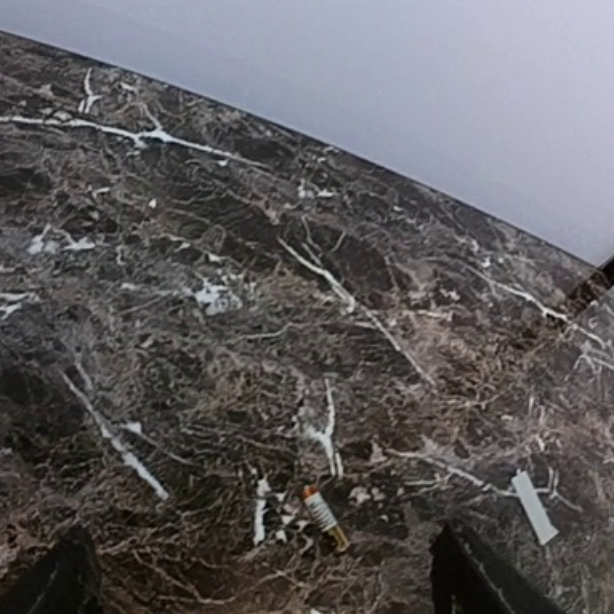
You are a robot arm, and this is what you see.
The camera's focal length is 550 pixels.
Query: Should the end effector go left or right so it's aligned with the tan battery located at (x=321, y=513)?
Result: Right.
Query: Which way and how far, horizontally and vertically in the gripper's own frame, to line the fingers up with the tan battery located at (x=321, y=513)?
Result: Right: 3.3cm, then down: 15.6cm.
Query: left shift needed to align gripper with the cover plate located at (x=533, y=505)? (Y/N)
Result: N.
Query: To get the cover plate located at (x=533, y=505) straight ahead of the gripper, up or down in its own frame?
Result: Down.
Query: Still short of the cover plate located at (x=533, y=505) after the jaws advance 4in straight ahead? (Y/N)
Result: Y.
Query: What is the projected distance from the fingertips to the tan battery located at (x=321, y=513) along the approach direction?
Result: 14.2cm.
